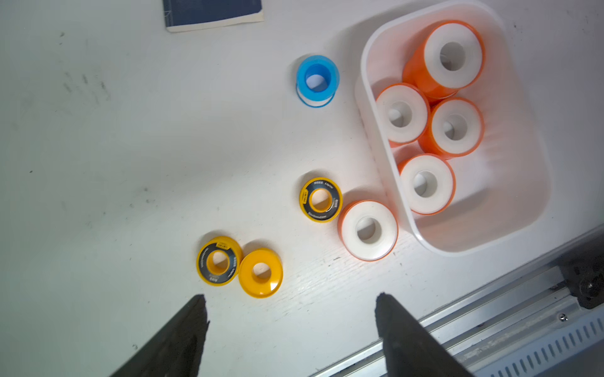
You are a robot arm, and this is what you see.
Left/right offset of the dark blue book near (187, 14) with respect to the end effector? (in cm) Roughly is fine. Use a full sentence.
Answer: To line the gripper up with the dark blue book near (187, 14), it needs to move 14 cm to the left.
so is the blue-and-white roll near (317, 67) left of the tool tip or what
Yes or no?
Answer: No
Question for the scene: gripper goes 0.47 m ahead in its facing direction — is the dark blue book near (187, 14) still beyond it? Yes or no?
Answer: No
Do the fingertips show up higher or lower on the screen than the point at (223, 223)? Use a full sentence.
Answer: The fingertips are lower in the camera image.
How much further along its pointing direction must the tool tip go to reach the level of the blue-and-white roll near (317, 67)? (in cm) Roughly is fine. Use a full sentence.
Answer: The forward distance from the fingertips along the gripper's pointing direction to the blue-and-white roll near (317, 67) is 24 cm.
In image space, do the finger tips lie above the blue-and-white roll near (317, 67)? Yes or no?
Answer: No.
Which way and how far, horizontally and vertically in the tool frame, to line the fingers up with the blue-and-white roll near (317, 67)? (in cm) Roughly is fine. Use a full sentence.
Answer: The alignment correction needed for the blue-and-white roll near (317, 67) in the tool frame is 2 cm to the right and 9 cm up.
